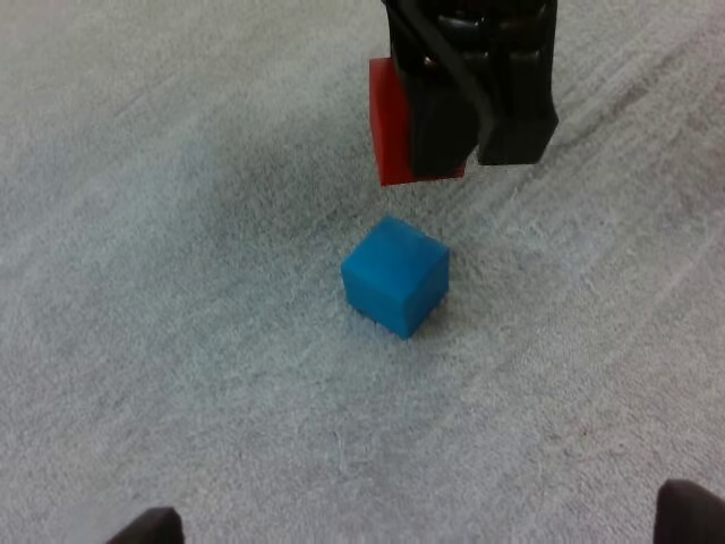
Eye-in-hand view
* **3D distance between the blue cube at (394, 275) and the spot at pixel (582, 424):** 11.8 centimetres
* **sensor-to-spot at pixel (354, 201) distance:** 42.8 centimetres
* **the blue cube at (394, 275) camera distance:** 35.0 centimetres
